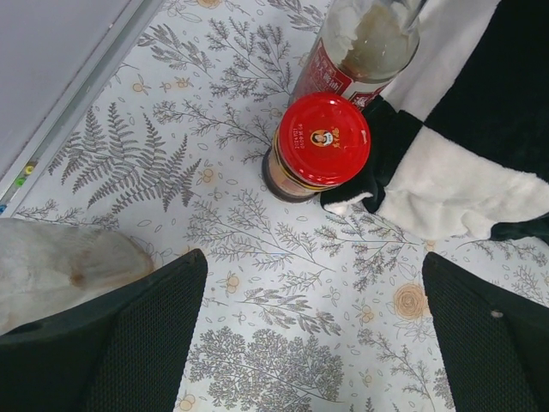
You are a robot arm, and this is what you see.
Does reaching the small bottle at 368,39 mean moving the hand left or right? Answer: right
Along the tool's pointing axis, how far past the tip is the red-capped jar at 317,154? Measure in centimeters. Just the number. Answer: 11.0
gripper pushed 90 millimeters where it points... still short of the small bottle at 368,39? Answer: Yes.
